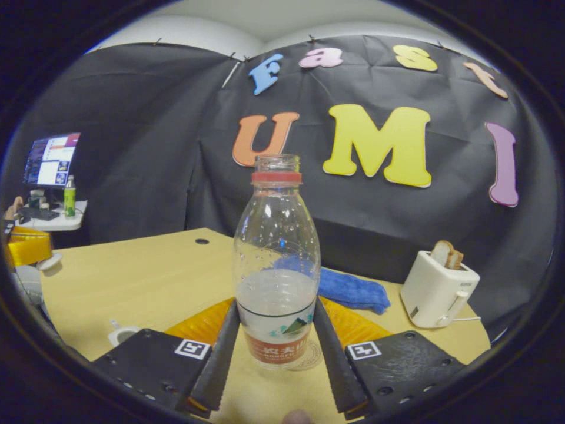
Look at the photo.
Which has the larger distance to the camera, the coaster at (313, 356) or the tabletop at (149, 277)?
=> the tabletop
How far is the tabletop at (149, 277) from the surface at (221, 340) (cm)?
=> approx. 41.5 centimeters
So which is further, the surface at (384, 290) or the surface at (312, 232)?
=> the surface at (384, 290)
Say how far the surface at (384, 290) is from the coaster at (313, 356). Answer in cm.
=> approx. 32.6 centimeters
How much distance separates the camera from the surface at (178, 135) (cm)?
=> approx. 86.2 centimeters
Tell me how far it is between the surface at (378, 226) and the surface at (304, 153). Answer in cm.
=> approx. 37.3 centimeters
Camera-to-surface at (304, 153) range (cm)?
=> approx. 63.6 centimeters
